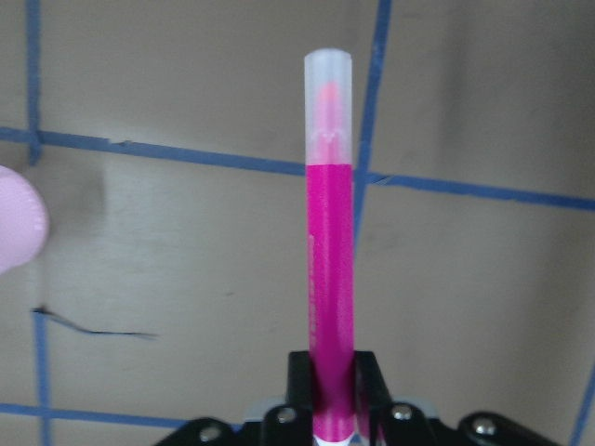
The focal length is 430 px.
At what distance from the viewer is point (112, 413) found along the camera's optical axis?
38.1 cm

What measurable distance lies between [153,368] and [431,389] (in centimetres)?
24.5

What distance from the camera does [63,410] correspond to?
0.38 meters

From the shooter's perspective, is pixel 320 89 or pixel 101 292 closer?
pixel 320 89

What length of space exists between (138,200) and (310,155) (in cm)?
23.3

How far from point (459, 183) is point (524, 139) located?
5.9 cm

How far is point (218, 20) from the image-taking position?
1.005 ft

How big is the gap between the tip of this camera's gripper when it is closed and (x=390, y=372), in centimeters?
24.3

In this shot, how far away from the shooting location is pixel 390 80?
320 millimetres

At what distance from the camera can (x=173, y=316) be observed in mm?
361

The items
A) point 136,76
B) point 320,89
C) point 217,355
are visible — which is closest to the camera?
point 320,89

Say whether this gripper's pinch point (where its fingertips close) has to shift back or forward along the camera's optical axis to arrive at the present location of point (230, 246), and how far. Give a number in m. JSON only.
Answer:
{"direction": "forward", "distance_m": 0.187}

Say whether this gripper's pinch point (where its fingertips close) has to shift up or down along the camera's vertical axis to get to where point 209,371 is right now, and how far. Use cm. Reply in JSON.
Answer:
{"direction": "down", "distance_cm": 7.1}

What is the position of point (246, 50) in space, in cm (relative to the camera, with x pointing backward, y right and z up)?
(-31.2, -3.8, 12.4)

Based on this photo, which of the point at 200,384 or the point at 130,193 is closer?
the point at 130,193

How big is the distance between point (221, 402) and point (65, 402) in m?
0.14

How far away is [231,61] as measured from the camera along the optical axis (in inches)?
12.33

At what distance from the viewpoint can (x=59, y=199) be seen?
33.3 cm

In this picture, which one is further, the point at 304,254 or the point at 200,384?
the point at 200,384

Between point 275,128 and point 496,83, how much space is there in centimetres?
16.9

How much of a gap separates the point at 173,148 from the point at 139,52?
7.1 centimetres

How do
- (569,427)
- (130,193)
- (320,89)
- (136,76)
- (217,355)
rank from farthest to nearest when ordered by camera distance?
(569,427)
(217,355)
(130,193)
(136,76)
(320,89)

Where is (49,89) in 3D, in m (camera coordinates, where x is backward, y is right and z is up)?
(-0.313, -0.182, 0.097)

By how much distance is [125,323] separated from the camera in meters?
0.36

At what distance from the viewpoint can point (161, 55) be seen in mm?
310

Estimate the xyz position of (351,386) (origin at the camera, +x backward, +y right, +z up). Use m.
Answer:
(-0.147, 0.018, -0.056)

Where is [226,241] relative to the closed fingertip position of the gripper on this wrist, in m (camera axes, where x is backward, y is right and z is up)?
(-0.186, -0.070, 0.043)
